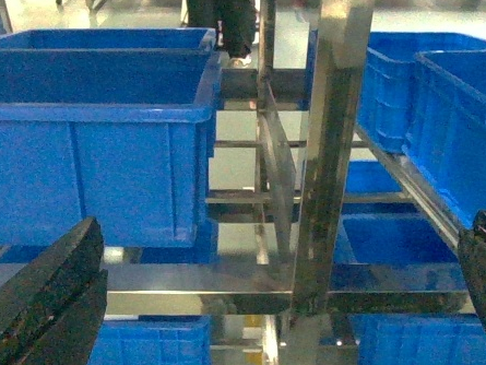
Input: Sideways adjustment for the crate at 52,133? Report lengths in cm.
Output: left 20.6
Input: Distance the end effector must still advance to come level with the crate at 52,133? Report lengths in cm. Number only.
Output: 30.5
